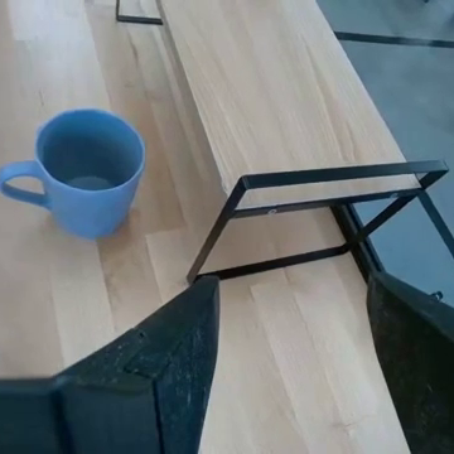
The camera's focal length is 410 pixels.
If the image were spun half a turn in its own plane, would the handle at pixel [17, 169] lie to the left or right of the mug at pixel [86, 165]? right
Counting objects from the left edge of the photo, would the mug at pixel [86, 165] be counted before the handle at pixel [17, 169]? no
